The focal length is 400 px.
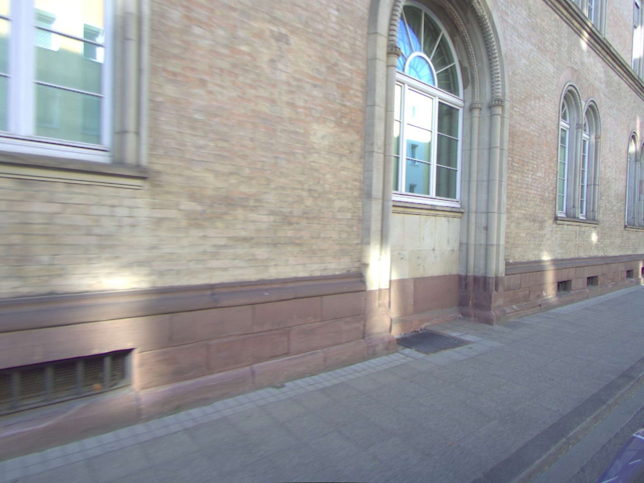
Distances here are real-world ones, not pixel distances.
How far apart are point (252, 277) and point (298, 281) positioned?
0.50 meters

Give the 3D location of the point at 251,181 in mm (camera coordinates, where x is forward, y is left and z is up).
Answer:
(3527, 625, 509)

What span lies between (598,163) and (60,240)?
11.3 metres

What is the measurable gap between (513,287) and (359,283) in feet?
12.4

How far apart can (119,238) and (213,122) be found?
1.14m

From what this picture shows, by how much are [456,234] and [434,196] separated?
81 centimetres

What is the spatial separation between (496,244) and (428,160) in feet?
5.61

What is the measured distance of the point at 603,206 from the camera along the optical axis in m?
9.99

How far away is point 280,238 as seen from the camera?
148 inches

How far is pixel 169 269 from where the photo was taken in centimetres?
311

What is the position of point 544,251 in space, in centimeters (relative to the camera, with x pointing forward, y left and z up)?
(774, -434, -19)

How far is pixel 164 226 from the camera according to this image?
3070 millimetres

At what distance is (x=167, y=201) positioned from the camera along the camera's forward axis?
3.08 m

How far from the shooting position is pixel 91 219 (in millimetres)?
2739

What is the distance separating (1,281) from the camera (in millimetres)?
2440

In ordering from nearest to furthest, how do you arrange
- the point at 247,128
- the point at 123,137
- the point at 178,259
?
the point at 123,137 < the point at 178,259 < the point at 247,128

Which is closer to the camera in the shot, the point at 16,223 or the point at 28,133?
the point at 16,223

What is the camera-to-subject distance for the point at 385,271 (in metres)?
4.63

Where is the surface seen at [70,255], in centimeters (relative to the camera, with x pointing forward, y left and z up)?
(267, 167, -9)

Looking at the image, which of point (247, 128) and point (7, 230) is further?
point (247, 128)

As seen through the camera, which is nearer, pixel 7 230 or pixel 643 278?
pixel 7 230

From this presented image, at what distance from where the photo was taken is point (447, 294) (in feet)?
20.9

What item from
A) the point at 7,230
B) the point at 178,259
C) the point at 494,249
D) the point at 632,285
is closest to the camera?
the point at 7,230
